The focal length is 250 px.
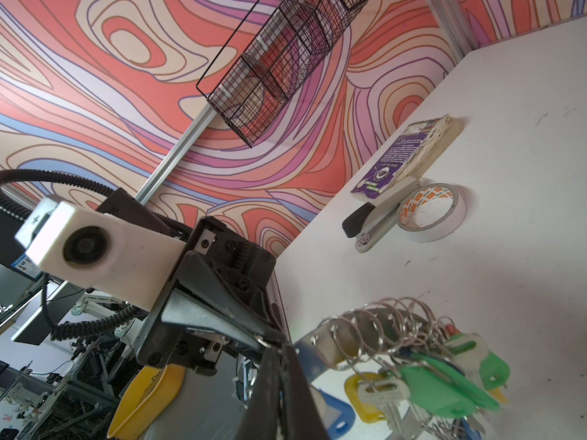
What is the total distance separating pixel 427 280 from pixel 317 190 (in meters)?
0.42

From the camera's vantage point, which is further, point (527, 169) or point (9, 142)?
point (9, 142)

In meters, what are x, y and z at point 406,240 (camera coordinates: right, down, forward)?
(0.178, 0.031, 0.407)

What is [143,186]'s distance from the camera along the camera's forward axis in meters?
0.59

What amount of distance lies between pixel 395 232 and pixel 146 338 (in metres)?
0.39

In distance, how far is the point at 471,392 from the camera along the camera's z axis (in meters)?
0.12

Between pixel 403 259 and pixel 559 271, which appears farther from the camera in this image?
pixel 403 259

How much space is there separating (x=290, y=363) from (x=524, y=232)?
0.34 metres

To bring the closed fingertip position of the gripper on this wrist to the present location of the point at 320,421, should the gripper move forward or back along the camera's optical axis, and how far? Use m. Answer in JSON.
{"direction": "back", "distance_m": 0.033}

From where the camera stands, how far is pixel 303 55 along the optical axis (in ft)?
1.85

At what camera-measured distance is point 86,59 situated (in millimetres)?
509

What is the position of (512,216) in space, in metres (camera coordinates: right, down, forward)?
(0.262, -0.004, 0.316)

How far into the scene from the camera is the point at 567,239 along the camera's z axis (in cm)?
26.6

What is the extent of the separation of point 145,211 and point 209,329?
0.482 ft

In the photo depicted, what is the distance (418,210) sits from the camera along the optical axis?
1.351ft

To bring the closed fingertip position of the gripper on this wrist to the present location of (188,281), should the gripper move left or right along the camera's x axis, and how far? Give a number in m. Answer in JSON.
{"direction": "left", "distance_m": 0.057}

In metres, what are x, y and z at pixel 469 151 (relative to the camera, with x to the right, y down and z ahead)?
(0.290, -0.106, 0.431)

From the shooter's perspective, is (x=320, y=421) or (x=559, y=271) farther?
(x=559, y=271)

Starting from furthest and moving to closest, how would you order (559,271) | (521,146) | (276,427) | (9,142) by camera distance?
(9,142) → (521,146) → (559,271) → (276,427)

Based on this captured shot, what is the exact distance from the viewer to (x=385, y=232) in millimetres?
448

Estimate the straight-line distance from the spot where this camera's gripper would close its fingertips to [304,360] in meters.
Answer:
0.03

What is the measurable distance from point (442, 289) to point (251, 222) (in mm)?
496

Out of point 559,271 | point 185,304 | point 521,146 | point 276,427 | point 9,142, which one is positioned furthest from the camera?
point 9,142

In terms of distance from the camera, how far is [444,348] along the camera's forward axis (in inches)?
5.05

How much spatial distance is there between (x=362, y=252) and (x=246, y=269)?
1.018ft

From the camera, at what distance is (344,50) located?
2.022ft

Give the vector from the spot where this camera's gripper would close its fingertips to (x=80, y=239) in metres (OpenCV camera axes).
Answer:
(-0.100, -0.041, 0.024)
